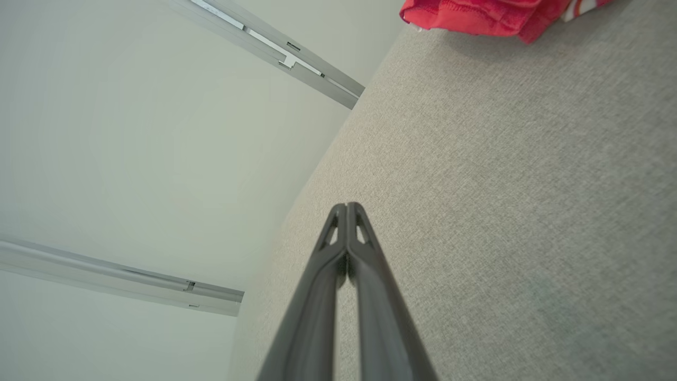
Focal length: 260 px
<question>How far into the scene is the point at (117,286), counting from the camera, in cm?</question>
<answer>98.0 cm</answer>
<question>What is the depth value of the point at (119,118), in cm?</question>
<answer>71.3 cm</answer>
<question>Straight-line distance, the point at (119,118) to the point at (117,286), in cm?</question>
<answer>67.5 cm</answer>
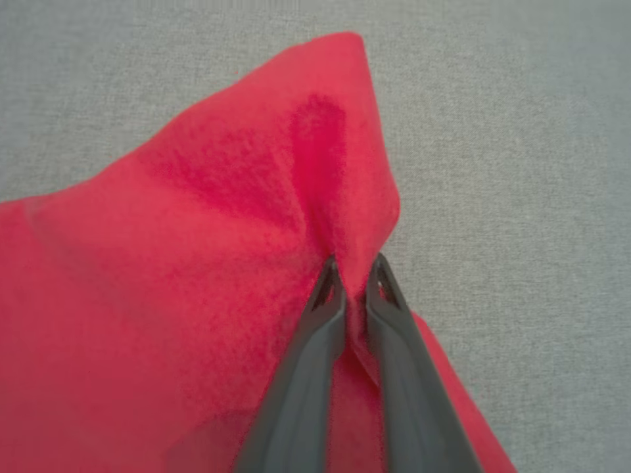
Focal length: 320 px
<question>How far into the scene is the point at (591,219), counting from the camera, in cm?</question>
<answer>18.3 cm</answer>
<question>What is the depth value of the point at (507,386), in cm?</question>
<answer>15.8 cm</answer>
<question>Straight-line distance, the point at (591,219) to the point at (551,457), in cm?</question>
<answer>13.7 cm</answer>
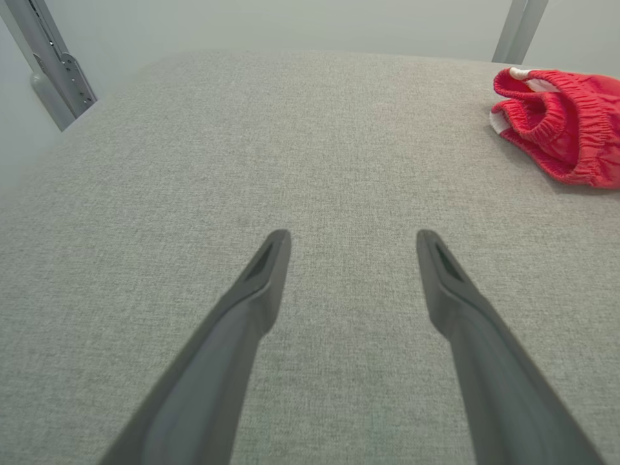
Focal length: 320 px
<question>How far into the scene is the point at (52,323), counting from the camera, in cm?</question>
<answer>17.6 cm</answer>
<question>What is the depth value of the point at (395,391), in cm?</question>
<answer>14.9 cm</answer>
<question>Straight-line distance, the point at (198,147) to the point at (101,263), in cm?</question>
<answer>11.3 cm</answer>
